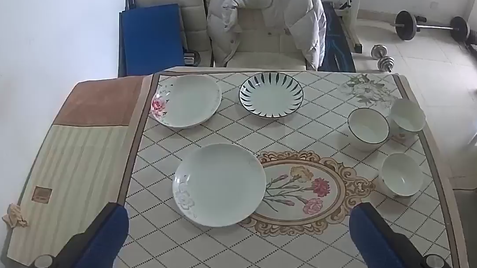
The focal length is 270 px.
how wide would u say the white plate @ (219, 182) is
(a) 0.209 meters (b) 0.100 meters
a
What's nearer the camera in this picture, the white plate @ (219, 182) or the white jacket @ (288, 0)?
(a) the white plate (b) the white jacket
a
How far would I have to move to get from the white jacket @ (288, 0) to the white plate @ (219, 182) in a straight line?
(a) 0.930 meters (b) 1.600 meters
a
